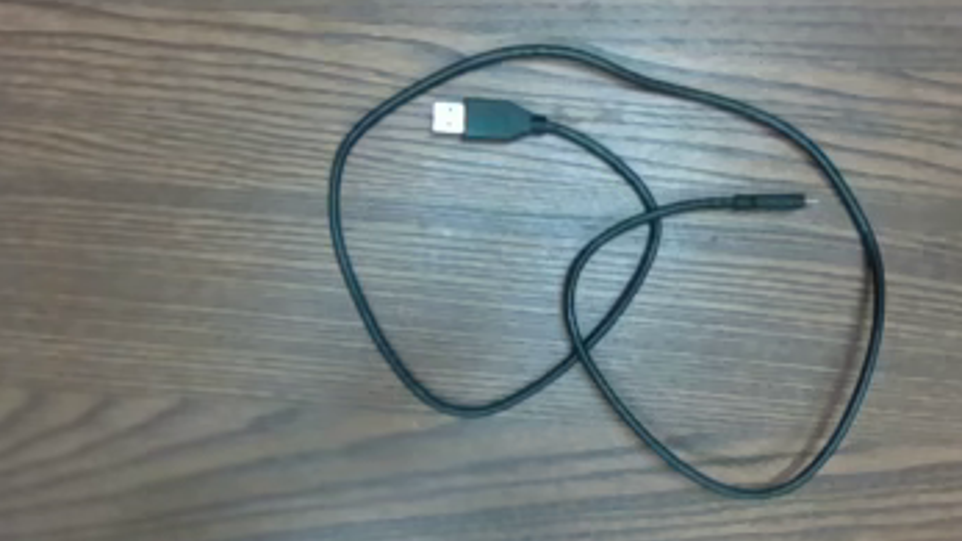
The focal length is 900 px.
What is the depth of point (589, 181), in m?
0.39
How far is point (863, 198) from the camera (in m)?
0.39
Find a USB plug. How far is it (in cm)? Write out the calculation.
Pixel: (481, 117)
Endpoints: (431, 119), (544, 119)
Size in pixels = 544 − 431 = 113 px
True size ≈ 4.8 cm
Distance from the camera = focal length × true size / size in pixels = 900 × 4.8 / 113 = 38.2 cm
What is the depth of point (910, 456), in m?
0.41
